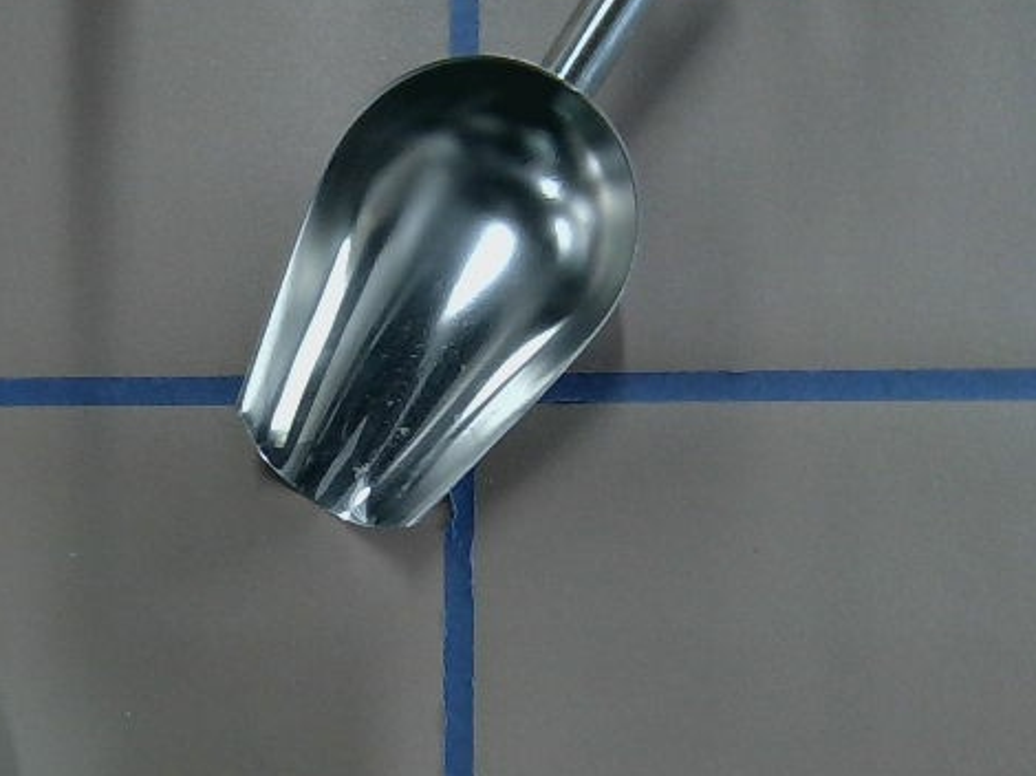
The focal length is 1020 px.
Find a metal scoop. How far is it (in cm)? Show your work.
Pixel: (466, 248)
Edge pixels: (324, 172), (618, 292)
Size in pixels = √((618 - 324)² + (292 - 172)²) = 318 px
Physical size ≈ 9.7 cm
Depth = focal length × physical size / size in pixels = 1020 × 9.7 / 318 = 31.1 cm
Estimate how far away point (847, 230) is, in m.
0.333
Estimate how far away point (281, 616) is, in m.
0.348
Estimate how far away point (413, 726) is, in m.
0.342
